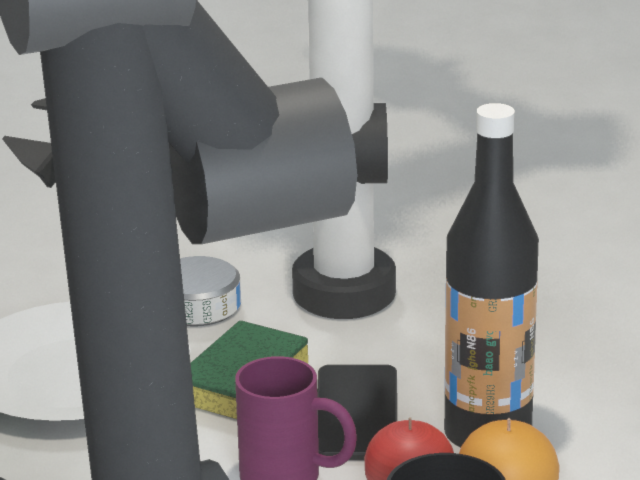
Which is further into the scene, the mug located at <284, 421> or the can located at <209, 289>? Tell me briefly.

The can is the farther one.

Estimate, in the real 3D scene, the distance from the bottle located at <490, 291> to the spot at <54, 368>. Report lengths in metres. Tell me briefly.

Approximately 0.44 m.

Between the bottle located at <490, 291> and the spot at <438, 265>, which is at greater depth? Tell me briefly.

The more distant is the spot at <438, 265>.

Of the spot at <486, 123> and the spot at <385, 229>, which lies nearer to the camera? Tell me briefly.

The spot at <486, 123>, it seems.

